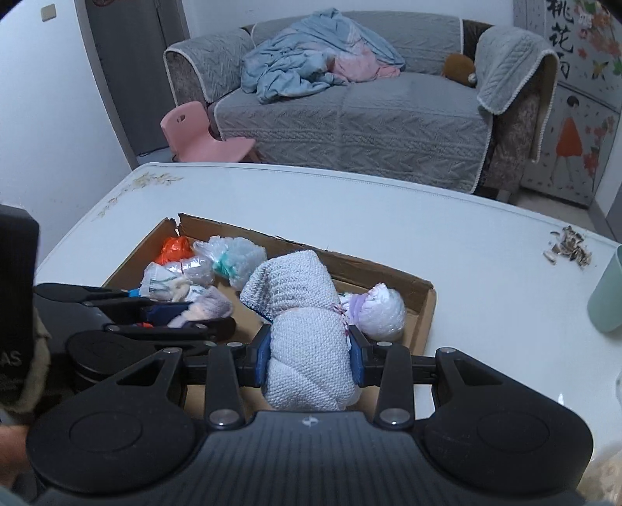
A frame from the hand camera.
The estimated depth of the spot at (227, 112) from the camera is 109.2cm.
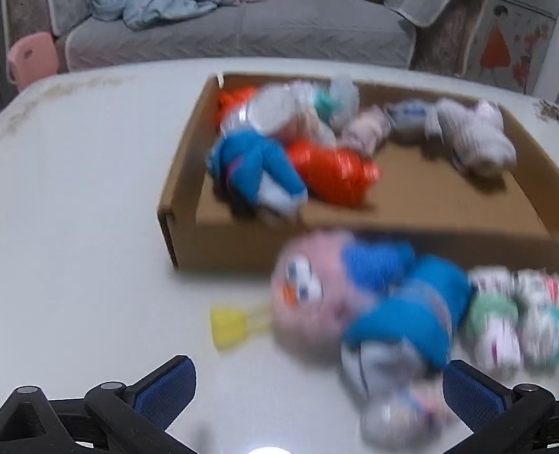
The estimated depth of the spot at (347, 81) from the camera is 35.8cm.
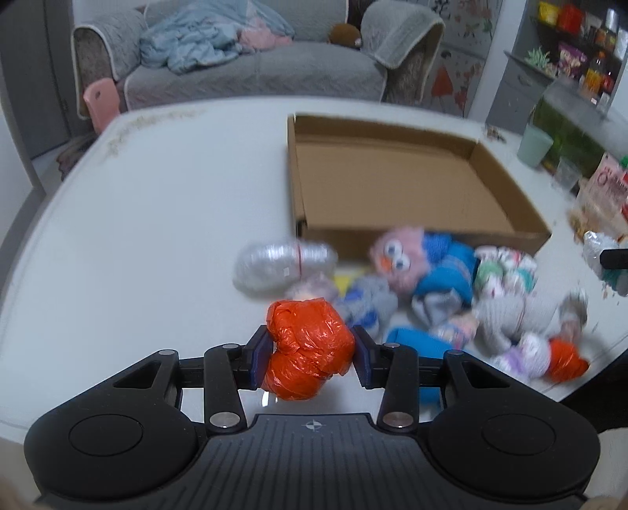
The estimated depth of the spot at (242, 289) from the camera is 25.8cm.
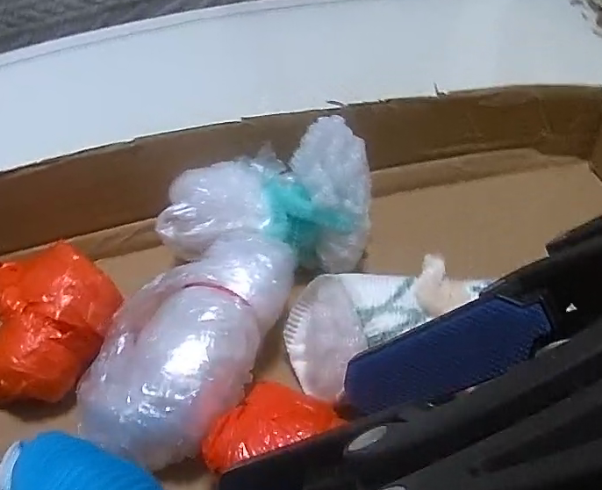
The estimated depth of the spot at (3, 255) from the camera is 23.2cm.
